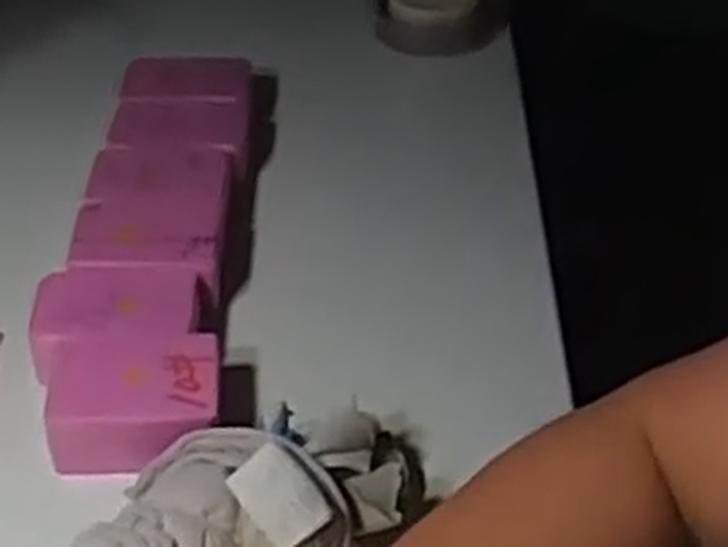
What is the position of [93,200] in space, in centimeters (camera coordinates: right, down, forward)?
(-13.1, -3.5, 57.0)

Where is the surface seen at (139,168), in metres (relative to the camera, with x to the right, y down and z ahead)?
(-0.112, -0.052, 0.590)

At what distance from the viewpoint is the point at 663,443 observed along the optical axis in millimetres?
371

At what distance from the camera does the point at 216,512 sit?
1.314 feet

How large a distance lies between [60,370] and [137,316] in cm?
4.3

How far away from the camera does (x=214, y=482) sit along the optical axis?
0.410m

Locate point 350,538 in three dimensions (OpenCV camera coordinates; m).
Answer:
(-0.005, 0.094, 0.427)

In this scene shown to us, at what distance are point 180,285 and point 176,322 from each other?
3.0 cm

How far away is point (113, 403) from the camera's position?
0.461 metres

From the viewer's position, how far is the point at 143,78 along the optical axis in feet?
2.104

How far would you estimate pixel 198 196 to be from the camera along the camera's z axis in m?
0.562

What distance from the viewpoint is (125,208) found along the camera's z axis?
1.831ft

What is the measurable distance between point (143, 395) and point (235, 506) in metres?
0.082

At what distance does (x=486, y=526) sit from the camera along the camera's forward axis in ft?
1.192

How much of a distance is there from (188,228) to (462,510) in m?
0.226

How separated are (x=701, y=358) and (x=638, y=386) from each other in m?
0.021

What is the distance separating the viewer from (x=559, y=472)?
0.374 meters
